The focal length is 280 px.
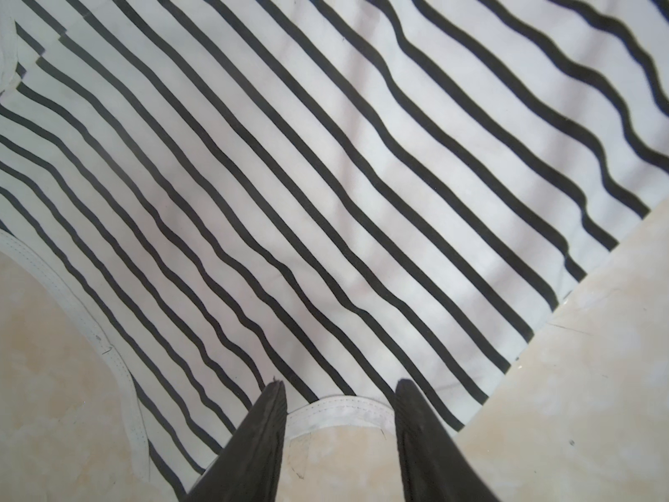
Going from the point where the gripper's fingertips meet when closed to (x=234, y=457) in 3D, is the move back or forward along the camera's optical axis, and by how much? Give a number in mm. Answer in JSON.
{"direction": "back", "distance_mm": 31}

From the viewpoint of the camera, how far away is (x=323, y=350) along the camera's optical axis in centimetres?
16.3

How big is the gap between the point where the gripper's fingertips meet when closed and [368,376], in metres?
0.070

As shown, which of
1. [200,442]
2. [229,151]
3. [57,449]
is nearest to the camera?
[229,151]

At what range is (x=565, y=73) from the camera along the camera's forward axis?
0.128 m

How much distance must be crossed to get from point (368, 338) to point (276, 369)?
0.059 metres

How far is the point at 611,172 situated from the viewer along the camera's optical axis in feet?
0.424

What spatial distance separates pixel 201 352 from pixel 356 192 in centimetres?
13.2

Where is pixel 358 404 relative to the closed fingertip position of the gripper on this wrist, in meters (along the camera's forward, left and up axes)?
(0.067, -0.014, -0.034)

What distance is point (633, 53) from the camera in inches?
4.82

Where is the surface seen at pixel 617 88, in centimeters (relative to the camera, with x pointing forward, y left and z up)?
(12.5, -13.0, 6.9)

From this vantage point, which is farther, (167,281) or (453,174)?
(167,281)

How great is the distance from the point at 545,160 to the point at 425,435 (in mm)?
131

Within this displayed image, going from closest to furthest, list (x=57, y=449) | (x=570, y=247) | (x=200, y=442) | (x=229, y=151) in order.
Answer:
(x=570, y=247), (x=229, y=151), (x=200, y=442), (x=57, y=449)

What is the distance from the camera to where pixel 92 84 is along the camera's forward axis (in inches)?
6.82

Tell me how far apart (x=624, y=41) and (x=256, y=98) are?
178 millimetres

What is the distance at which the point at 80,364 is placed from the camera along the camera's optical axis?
0.642 feet

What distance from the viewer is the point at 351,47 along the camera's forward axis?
143 millimetres

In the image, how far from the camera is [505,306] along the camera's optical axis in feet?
0.471

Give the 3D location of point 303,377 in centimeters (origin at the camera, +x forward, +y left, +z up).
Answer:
(16.7, 1.8, -6.9)

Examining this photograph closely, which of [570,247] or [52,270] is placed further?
[52,270]

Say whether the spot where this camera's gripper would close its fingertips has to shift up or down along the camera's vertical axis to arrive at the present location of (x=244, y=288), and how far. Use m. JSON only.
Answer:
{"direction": "up", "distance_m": 0.027}

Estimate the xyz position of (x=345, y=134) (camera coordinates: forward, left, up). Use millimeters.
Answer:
(149, -6, 58)

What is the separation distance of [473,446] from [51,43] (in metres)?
0.339

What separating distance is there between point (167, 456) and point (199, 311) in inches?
3.82

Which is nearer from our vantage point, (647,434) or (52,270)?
(647,434)

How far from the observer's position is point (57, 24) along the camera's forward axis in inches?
6.83
